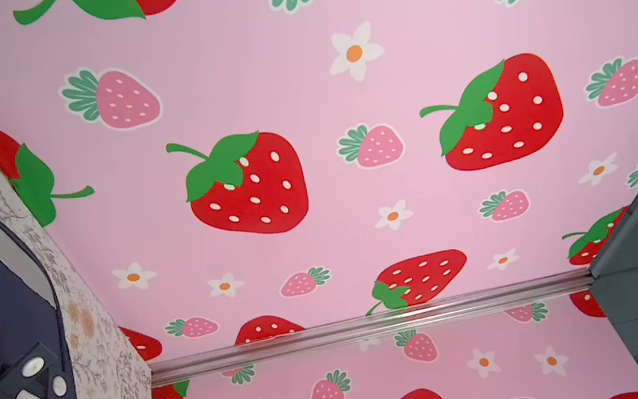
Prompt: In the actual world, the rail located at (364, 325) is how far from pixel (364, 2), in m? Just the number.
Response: 0.60

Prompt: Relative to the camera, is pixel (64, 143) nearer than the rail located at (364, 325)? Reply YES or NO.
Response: YES

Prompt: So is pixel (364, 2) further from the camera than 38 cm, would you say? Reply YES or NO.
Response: YES

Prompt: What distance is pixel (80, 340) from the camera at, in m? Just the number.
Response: 0.60

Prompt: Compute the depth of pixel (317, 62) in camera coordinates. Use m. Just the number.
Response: 0.57

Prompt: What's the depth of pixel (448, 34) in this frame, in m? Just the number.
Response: 0.59

